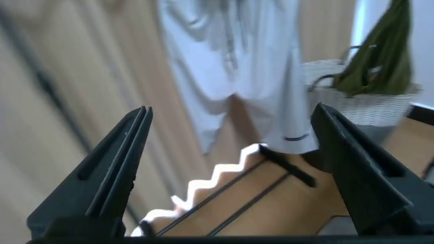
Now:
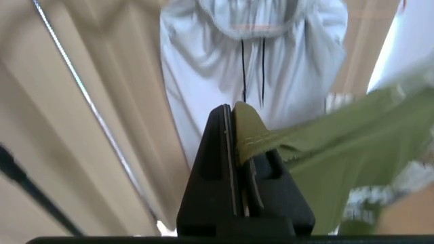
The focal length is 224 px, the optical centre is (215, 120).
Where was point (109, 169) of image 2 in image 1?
hidden
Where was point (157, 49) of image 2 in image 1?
[158, 20]
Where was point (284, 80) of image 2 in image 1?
[260, 25]
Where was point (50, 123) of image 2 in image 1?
[76, 89]
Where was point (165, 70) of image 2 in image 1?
[166, 38]
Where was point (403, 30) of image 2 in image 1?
[371, 1]
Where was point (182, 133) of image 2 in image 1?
[185, 96]
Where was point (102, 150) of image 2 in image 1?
[119, 111]
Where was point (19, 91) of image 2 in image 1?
[52, 59]
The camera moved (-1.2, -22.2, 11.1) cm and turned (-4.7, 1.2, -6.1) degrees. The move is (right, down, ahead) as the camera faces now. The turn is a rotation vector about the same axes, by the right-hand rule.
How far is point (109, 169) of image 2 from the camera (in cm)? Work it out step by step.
In image 1: hidden, so can't triangulate
Depth ≈ 71.9 cm
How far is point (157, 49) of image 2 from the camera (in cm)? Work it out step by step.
In image 1: (158, 20)
Lens distortion: small
With the camera's turn undone = (158, 20) rotated by (4.7, -1.2, 6.1) degrees = (163, -10)
Parallax in y = -10 − 49 = -59 px
Pixels from centre = -10 − 120 = -130 px
Depth = (focal length × move down − pixels from centre × move ahead) / parallax = (224 × (-22.2) − (-130) × 11.1) / (-59) = (-4972.8 − (-1443)) / (-59) = -3529.8 / (-59) = 59.8 cm
